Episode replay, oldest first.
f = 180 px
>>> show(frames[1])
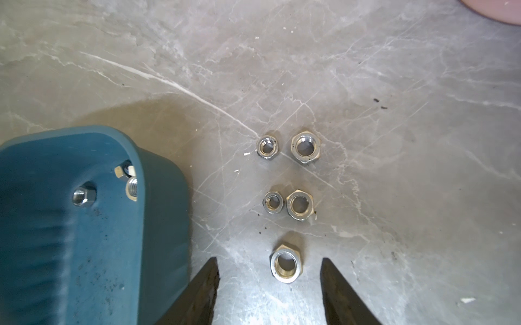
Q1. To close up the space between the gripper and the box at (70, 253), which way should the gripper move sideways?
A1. Left.

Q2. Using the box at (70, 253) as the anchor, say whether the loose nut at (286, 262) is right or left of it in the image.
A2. Right.

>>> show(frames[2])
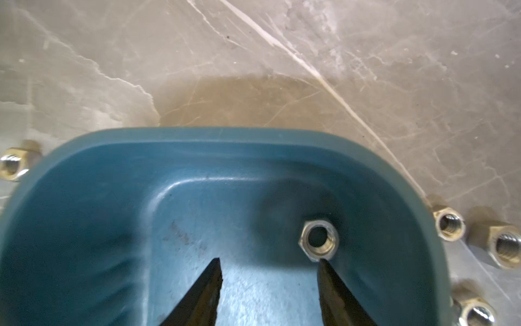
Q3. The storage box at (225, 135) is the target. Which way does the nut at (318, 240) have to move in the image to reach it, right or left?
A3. Left.

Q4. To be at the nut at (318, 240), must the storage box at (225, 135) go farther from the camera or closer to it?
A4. Farther.

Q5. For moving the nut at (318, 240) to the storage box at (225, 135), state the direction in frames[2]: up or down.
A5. Up.

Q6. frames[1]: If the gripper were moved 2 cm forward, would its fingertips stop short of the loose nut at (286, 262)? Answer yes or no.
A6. Yes.

